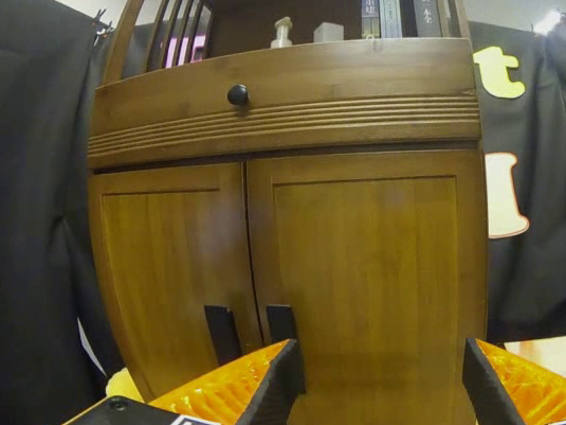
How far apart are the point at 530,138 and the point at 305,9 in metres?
0.860

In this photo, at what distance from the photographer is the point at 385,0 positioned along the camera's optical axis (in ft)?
1.551

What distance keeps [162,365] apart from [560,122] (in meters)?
1.324

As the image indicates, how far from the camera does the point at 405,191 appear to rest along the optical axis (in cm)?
35.0

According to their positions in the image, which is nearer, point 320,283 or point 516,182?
point 320,283

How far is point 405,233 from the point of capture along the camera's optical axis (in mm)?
354

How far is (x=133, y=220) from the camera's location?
0.460 meters

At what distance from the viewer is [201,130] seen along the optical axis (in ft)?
1.382

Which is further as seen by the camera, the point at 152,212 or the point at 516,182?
the point at 516,182

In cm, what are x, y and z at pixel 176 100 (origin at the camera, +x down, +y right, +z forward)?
(-16.8, -15.7, 43.3)

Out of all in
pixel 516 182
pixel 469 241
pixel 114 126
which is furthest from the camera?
pixel 516 182

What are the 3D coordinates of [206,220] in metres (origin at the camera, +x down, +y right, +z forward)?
(0.012, -0.098, 0.424)

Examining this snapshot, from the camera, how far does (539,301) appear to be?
33.63 inches

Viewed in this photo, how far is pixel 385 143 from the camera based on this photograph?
35.7cm

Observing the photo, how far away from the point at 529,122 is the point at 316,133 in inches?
37.66

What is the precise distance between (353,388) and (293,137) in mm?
370

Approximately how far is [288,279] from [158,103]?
1.060 ft

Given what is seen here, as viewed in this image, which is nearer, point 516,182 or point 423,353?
point 423,353

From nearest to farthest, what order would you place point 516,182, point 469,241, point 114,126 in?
point 469,241 < point 114,126 < point 516,182

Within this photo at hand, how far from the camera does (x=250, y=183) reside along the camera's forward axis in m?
0.404

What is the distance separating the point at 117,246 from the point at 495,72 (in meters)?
1.235

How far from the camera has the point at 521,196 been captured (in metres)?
0.889

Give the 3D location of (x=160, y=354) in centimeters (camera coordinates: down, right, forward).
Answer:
(24.6, -21.0, 47.3)
